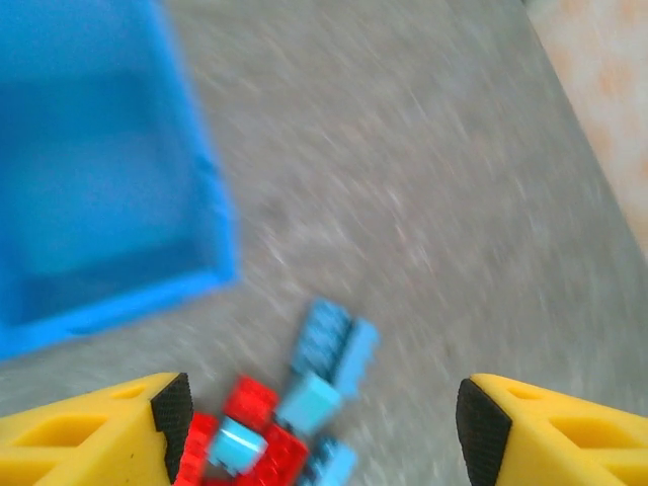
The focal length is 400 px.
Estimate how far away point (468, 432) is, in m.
0.088
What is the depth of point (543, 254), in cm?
48.2
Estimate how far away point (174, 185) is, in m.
0.349
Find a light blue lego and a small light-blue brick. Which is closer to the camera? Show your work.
Light blue lego: at (237, 448), depth ~ 29.0 cm
Small light-blue brick: at (362, 339), depth ~ 34.2 cm
Depths: 29.0 < 34.2
Closer to the camera: light blue lego
